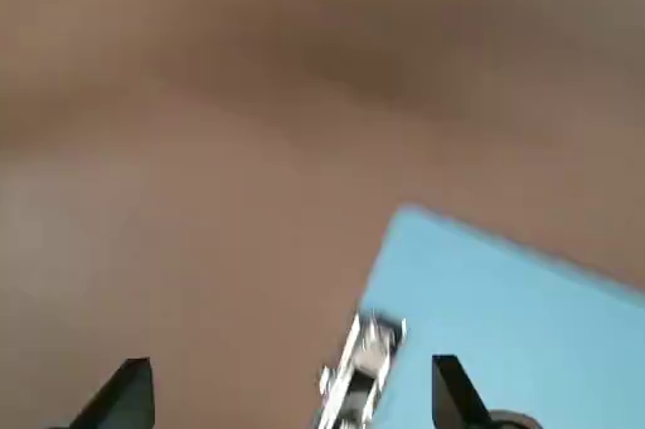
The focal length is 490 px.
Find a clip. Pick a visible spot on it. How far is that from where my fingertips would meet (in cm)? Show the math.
Where the fingertips would meet: pixel (296, 360), depth ~ 15.6 cm
Clip: pixel (352, 389), depth ~ 28.0 cm
Ahead = object depth - fingertip depth = 28.0 - 15.6 = 12.4 cm
Right of the fingertips ~ 2.5 cm
Down from the fingertips ~ 6.0 cm
Distance = sqrt(ahead**2 + right**2 + down**2) = sqrt(12.4**2 + 2.5**2 + 6.0**2) = 14.0 cm
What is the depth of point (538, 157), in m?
0.261
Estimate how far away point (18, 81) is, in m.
0.343
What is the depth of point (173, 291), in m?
0.311
